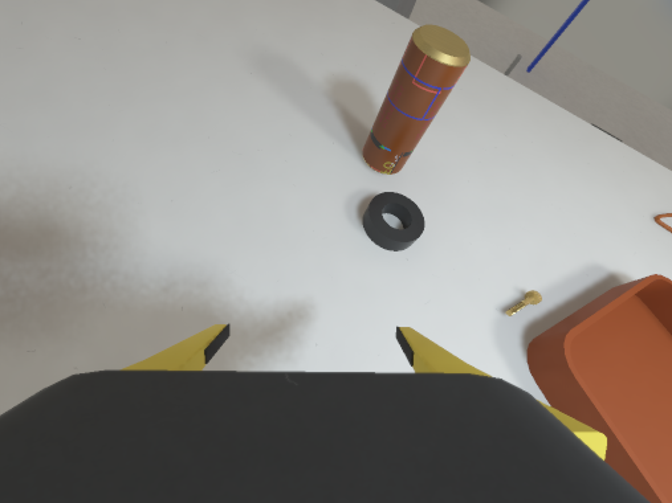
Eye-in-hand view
So how far away from us is the can at column 415, row 95 in this picture in inches? Tell me briefly.
About 9.8 in from the camera.
How far is the bolt at column 528, row 298 to the surface at column 138, row 261 in inches? Answer in a sentence.
My estimate is 14.1 in.
How far do you reckon the surface at column 78, row 46 is from the can at column 415, row 95 in inches? Tell me briefly.
14.4 in or so.
What's the z-distance of the bolt at column 528, row 298 from the camera in inches? Answer in a sentence.
I'd estimate 11.5 in.
The surface at column 220, row 211 — depth in inches? Answer in a sentence.
The surface at column 220, row 211 sits about 10.3 in away.
Give an estimate of the distance between the surface at column 337, row 286 and the surface at column 569, row 290. Give it in inches. Tell me briefly.
Estimated: 10.7 in.
What's the additional depth of the surface at column 569, row 290 compared with the surface at column 138, row 205 in inches? Answer in a sentence.
That's about 3.2 in.
